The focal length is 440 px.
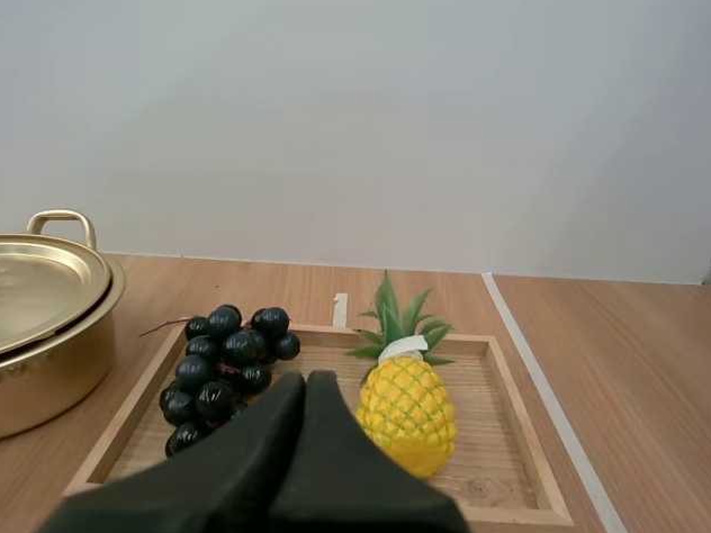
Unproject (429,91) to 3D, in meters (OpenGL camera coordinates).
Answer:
(0.070, 0.168, -0.417)

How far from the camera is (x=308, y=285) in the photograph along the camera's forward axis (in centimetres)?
46.4

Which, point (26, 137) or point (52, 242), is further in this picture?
point (26, 137)

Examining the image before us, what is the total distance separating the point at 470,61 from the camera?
40.5 centimetres

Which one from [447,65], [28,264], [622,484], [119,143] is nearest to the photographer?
[622,484]

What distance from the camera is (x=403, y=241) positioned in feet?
1.604

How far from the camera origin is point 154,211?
477mm

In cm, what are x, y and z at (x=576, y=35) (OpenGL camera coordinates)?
(20.2, 21.1, -39.5)

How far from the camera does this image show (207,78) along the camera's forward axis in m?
0.413

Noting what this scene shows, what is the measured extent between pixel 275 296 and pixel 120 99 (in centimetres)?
24.2

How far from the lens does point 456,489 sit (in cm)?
24.8

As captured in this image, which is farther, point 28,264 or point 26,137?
point 26,137

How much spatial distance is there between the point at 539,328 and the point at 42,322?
1.304 feet

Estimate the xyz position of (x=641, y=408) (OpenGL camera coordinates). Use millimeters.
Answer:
(217, -108, -325)

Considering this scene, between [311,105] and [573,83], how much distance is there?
0.252m

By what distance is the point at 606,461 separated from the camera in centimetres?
28.1

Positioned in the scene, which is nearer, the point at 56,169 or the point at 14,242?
the point at 14,242

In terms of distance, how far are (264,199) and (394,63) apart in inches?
7.42

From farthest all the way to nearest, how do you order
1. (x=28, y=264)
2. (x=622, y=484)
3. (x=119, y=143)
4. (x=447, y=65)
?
(x=119, y=143), (x=447, y=65), (x=28, y=264), (x=622, y=484)

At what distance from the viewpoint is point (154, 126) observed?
1.423ft

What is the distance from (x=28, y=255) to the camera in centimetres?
34.4

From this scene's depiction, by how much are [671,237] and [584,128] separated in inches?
6.74

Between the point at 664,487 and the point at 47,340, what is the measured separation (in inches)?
15.23
